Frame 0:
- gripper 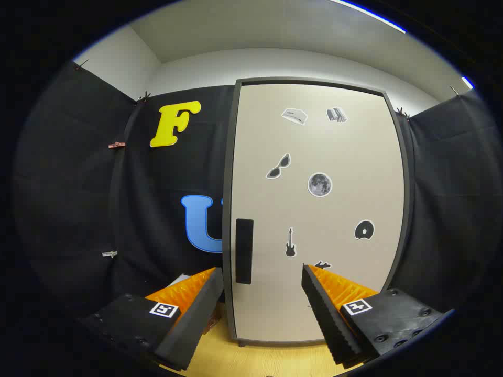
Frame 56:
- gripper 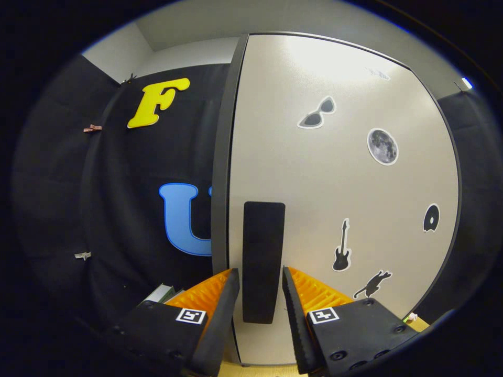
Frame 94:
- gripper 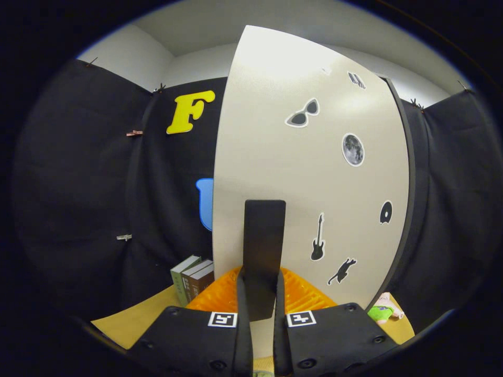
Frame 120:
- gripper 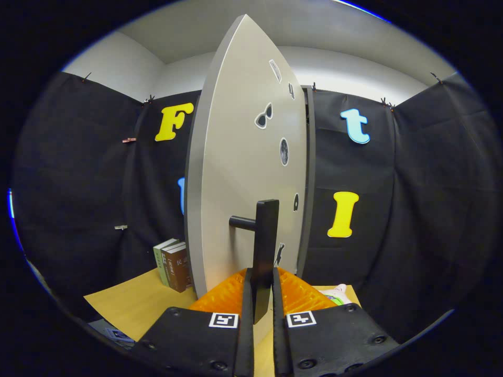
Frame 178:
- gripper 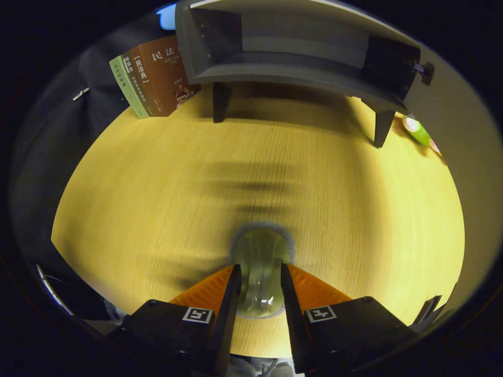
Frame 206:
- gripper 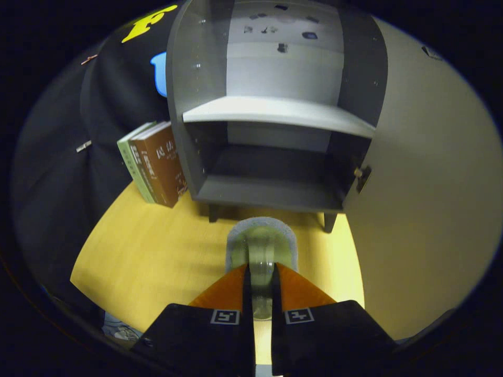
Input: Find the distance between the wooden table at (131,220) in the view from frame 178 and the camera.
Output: 0.222 metres.
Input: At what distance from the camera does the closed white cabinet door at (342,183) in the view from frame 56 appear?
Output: 0.144 metres.
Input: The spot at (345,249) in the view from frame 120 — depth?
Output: 0.784 metres.
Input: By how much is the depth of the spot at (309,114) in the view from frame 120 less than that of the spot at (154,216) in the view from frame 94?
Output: 0.452 metres.
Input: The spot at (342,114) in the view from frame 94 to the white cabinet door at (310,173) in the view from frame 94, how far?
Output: 0.096 metres.
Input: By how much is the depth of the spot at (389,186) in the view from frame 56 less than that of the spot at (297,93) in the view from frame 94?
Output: 0.024 metres.
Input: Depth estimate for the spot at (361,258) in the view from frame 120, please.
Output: 0.761 metres.
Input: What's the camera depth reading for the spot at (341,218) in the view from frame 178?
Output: 0.199 metres.
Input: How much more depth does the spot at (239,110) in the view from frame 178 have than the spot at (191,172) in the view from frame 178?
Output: 0.063 metres.
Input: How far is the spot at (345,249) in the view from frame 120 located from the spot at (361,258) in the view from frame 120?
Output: 0.147 metres.
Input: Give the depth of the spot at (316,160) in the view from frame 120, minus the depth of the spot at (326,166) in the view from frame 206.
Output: 0.323 metres.
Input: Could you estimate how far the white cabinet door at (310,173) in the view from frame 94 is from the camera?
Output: 0.162 metres.
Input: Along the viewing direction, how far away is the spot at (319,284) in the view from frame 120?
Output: 0.815 metres.
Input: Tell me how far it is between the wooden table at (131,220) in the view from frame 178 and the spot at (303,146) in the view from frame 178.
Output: 0.308 metres.
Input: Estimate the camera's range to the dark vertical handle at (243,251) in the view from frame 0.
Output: 0.291 metres.
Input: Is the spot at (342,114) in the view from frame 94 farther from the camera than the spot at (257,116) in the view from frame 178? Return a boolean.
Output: False
